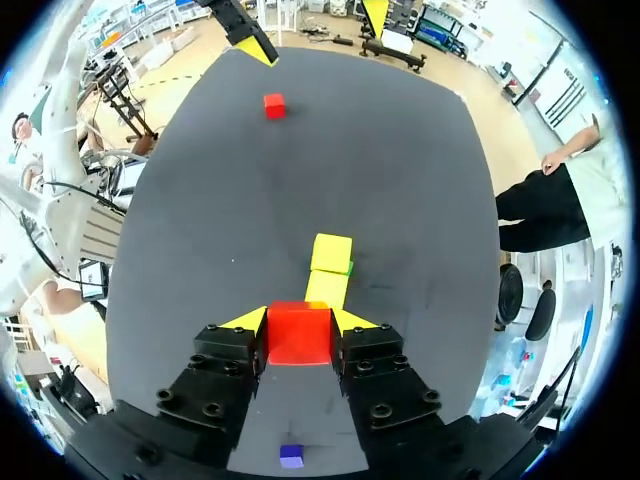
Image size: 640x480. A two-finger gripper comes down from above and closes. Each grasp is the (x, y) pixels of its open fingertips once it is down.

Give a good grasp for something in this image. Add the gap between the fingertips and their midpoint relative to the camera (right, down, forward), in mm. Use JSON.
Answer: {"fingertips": [[259, 111], [289, 107]], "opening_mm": 51, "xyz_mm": [-53, -209, 312]}

